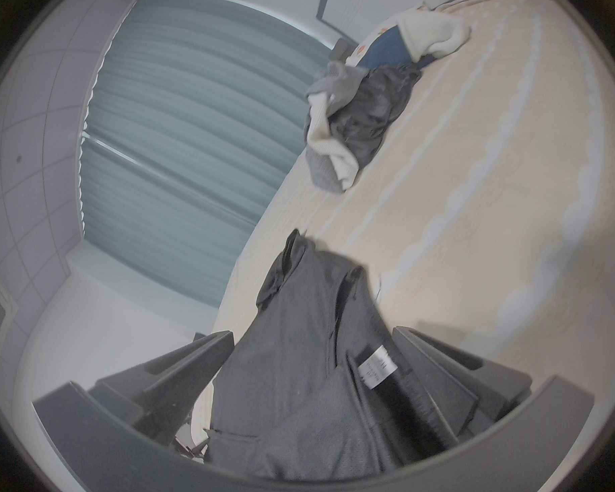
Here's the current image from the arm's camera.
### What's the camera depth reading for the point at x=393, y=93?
Roughly 22.3 centimeters

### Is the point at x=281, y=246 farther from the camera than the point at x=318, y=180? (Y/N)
Y

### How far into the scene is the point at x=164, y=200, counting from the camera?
Roughly 145.3 centimeters

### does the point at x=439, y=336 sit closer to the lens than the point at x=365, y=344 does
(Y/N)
Y

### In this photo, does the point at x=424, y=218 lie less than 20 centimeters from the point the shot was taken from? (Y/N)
Y

